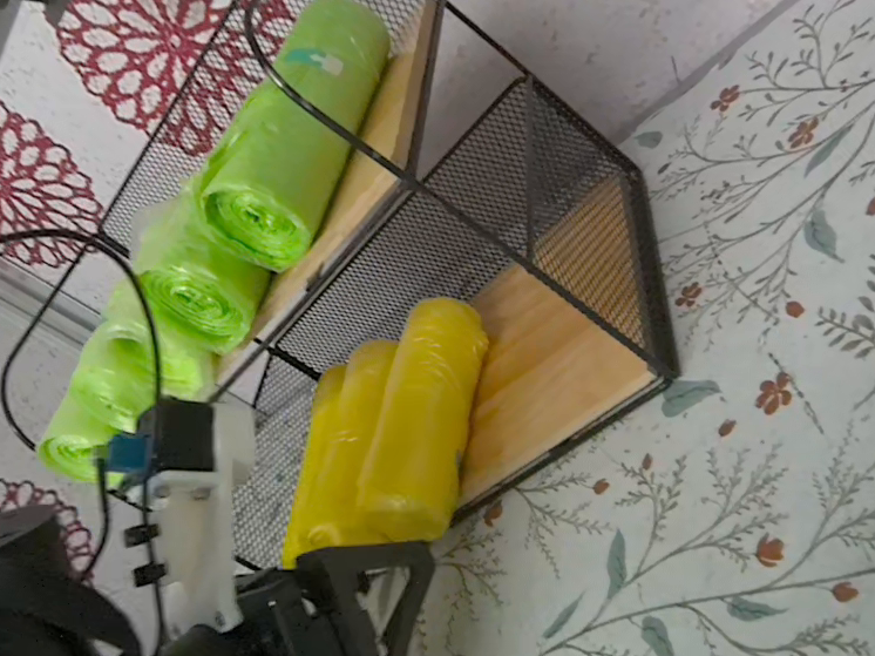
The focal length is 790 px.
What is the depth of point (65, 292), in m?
0.859
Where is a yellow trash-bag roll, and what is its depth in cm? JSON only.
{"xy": [412, 472], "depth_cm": 42.8}
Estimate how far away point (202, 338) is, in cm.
38.5
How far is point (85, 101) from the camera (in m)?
0.672
